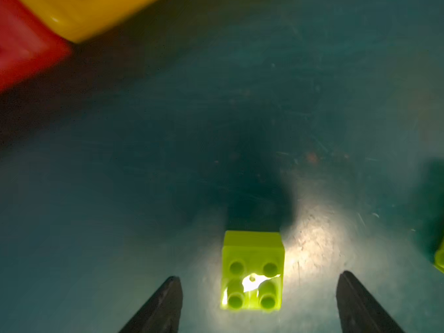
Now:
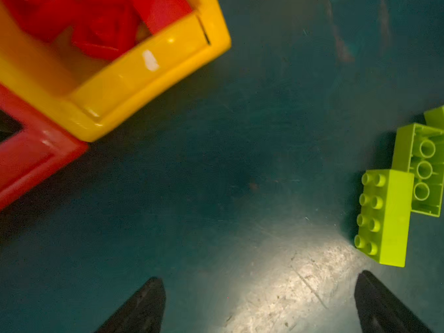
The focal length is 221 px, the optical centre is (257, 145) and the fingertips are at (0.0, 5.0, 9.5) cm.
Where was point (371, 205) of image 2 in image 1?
out of view
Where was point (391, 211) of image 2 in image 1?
out of view
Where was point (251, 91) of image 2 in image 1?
[334, 9]
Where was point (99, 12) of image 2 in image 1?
out of view
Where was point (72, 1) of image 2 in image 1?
out of view
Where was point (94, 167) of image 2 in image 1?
[84, 88]
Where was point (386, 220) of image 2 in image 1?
out of view
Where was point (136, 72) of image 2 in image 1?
out of view
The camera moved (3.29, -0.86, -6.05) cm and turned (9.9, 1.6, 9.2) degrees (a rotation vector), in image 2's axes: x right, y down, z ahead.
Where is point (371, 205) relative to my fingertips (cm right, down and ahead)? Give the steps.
Same point in image 1: out of view, so can't triangulate
Estimated depth ≈ 17.5 cm
Right of the camera ≈ 9.0 cm
Down from the camera ≈ 4.5 cm
Offset = (right, down, depth) - fingertips = (9.0, 4.5, 17.5) - (0.0, 5.0, 9.5) = (9.0, -0.5, 8.0) cm
Between the fingers? no
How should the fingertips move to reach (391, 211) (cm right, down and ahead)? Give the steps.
Same point in image 1: out of view, so can't triangulate
Estimated depth ≈ 16.2 cm
Right of the camera ≈ 9.8 cm
Down from the camera ≈ 4.6 cm
Offset = (right, down, depth) - fingertips = (9.8, 4.6, 16.2) - (0.0, 5.0, 9.5) = (9.8, -0.4, 6.7) cm
Between the fingers? no
